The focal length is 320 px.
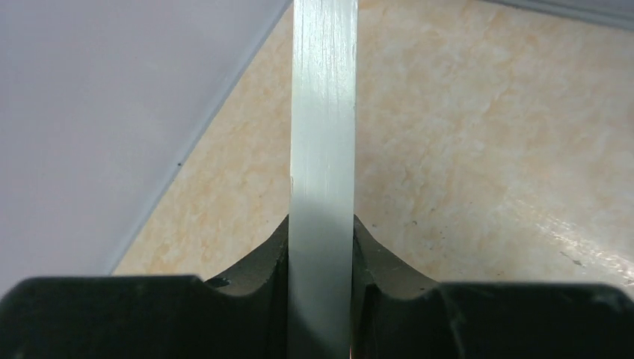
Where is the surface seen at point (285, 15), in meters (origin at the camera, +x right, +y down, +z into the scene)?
(-0.075, -0.332, 0.650)

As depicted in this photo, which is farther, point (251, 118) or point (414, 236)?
point (251, 118)

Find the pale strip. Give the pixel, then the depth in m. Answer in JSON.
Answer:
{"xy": [321, 149], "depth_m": 0.101}

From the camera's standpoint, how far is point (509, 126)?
0.423m

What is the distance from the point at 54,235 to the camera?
56.2 centimetres

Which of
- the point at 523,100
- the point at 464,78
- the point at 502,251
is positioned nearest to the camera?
the point at 502,251

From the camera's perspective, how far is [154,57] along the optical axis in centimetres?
54.0

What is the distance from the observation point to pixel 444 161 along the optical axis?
0.445 metres

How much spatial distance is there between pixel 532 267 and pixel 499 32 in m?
0.327

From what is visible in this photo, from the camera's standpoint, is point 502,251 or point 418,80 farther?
point 418,80

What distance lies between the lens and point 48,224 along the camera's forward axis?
545mm

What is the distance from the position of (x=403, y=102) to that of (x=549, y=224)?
252 millimetres

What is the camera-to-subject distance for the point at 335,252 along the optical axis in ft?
0.333

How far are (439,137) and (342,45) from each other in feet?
1.281

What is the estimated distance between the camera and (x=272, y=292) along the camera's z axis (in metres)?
0.065

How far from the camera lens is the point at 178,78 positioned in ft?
1.929

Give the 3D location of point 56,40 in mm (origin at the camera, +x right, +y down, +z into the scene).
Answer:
(-365, -191, 438)

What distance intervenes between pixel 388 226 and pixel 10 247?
1.986 ft
